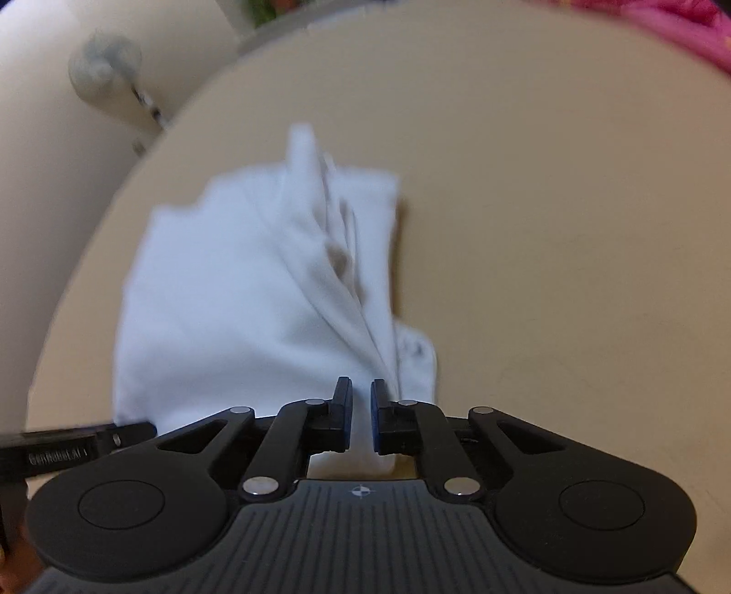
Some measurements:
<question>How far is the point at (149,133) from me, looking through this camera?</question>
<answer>The camera is 168.2 centimeters from the point at (149,133).</answer>
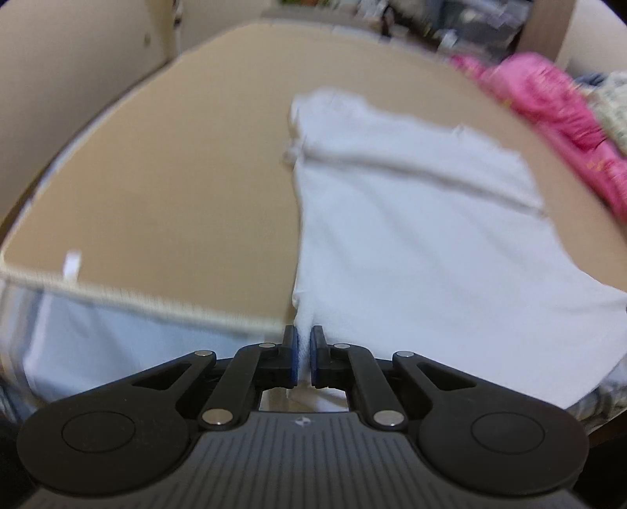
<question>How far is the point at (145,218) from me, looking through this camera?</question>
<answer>The camera is 29.5 centimeters from the point at (145,218).</answer>
